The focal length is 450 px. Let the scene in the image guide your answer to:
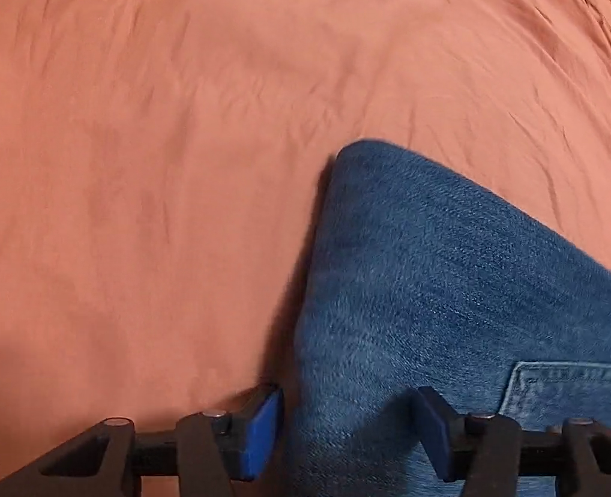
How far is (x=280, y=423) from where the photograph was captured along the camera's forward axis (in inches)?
5.31

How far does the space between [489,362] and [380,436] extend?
65mm

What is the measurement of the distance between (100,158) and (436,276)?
0.135 m

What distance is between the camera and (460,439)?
91 millimetres

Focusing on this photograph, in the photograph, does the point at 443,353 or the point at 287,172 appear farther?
the point at 287,172

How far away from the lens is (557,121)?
1.171ft

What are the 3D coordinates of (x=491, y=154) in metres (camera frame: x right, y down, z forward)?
(0.122, -0.065, 0.276)

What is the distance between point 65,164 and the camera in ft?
0.480

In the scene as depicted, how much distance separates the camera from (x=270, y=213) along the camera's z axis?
0.588 feet

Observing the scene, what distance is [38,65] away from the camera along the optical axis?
152 millimetres

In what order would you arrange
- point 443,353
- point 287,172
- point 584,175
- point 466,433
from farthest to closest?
point 584,175 > point 287,172 > point 443,353 > point 466,433

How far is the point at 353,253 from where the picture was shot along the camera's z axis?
160 millimetres

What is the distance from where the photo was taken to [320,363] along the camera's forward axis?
137 millimetres

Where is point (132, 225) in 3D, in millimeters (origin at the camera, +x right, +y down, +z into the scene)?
(-61, -9, 151)

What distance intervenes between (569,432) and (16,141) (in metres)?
0.194

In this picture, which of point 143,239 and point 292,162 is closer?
point 143,239

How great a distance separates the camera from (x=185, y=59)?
0.610 feet

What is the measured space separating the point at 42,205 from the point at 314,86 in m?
0.141

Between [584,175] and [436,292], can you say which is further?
[584,175]

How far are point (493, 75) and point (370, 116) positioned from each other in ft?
0.558

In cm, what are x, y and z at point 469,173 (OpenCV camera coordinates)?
(9.7, -4.7, 25.4)

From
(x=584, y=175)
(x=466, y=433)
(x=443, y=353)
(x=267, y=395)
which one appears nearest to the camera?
(x=466, y=433)

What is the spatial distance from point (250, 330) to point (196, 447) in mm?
74
